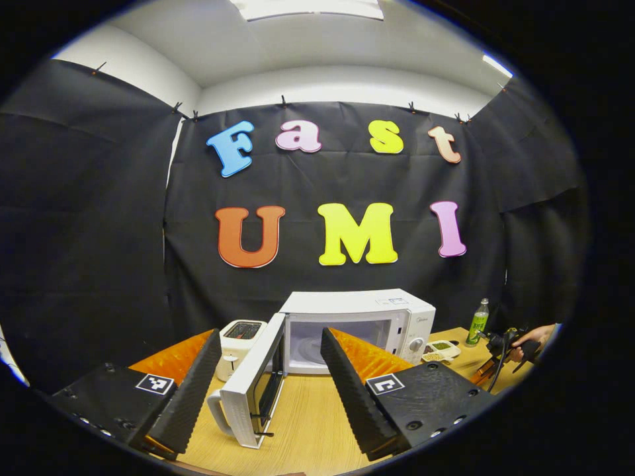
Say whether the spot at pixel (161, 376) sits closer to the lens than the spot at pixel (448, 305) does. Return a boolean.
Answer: true
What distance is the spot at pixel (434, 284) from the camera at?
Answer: around 82.6 cm
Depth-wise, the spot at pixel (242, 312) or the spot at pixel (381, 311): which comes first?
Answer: the spot at pixel (381, 311)
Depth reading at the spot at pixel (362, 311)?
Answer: around 47.2 cm
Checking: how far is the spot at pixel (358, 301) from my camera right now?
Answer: around 56.9 cm
